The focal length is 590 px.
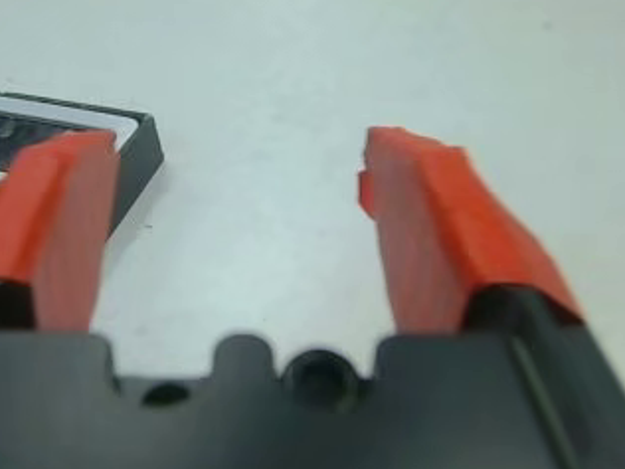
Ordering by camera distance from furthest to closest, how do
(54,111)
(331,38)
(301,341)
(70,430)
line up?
(331,38) > (54,111) > (301,341) > (70,430)

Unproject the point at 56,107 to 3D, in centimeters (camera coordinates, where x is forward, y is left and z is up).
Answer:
(20.3, 9.3, 4.6)

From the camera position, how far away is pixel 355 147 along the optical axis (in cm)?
21.1

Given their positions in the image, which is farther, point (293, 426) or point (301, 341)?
point (301, 341)

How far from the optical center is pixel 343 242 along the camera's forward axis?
0.181 m

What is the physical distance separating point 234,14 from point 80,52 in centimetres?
7.7

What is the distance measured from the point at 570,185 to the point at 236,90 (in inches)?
4.99

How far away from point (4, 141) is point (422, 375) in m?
0.184

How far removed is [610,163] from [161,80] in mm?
171

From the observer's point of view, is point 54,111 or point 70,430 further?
point 54,111

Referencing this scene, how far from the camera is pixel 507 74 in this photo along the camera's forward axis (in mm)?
233

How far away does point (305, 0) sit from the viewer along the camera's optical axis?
283 millimetres

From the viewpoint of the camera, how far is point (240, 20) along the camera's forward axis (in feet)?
0.899

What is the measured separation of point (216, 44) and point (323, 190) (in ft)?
0.352

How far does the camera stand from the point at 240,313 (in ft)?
0.546

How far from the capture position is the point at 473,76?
0.234m

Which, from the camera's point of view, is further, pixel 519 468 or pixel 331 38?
pixel 331 38

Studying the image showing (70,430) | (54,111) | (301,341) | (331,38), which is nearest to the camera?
(70,430)

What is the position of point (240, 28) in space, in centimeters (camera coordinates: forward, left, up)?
(27.0, 3.4, 9.6)

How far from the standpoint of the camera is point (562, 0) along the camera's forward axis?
26.7 centimetres

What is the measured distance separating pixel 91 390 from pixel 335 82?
0.200 m

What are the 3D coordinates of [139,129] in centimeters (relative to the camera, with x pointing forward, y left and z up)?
(19.3, 5.8, 3.5)

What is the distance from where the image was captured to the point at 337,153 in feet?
0.684
